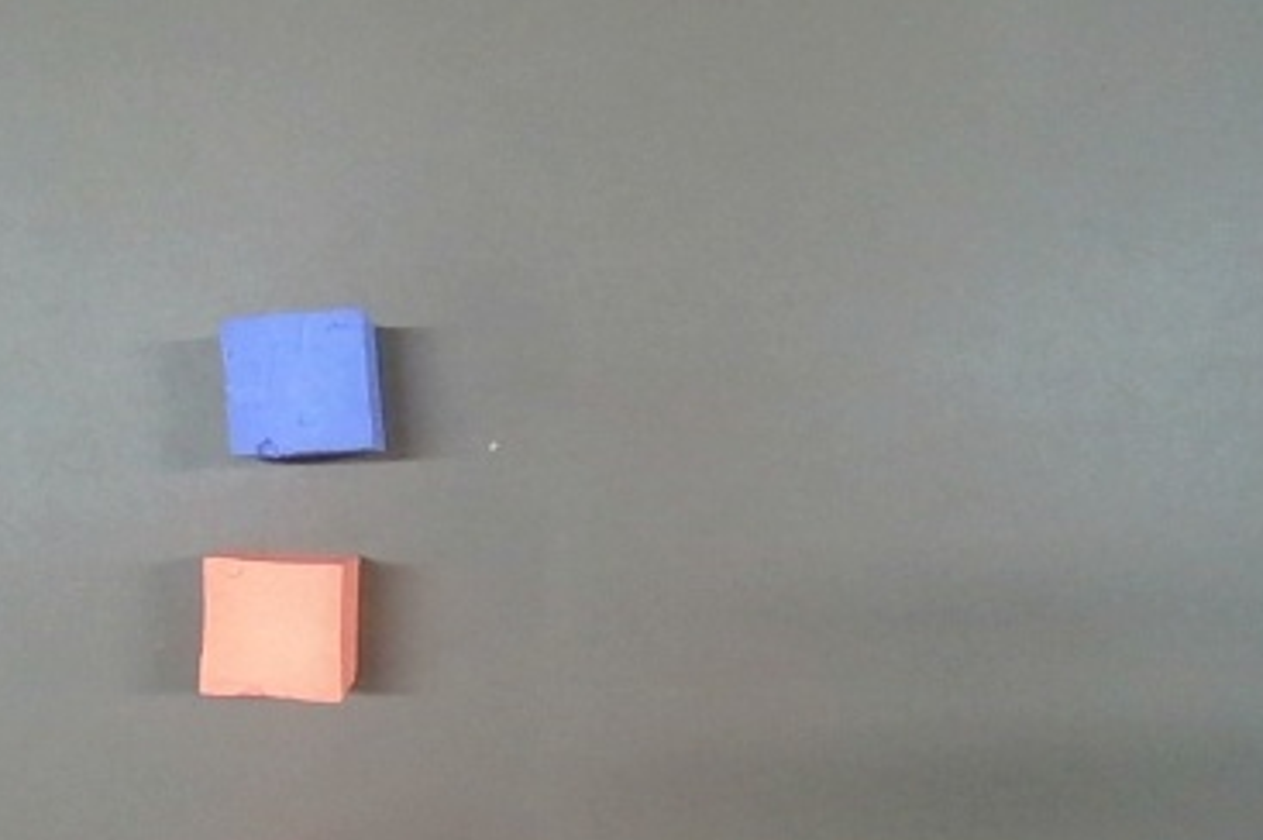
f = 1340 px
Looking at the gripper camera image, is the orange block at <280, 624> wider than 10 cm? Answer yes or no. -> no
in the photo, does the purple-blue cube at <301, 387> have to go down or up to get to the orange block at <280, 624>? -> down
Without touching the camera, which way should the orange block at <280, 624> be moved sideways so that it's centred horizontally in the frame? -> right
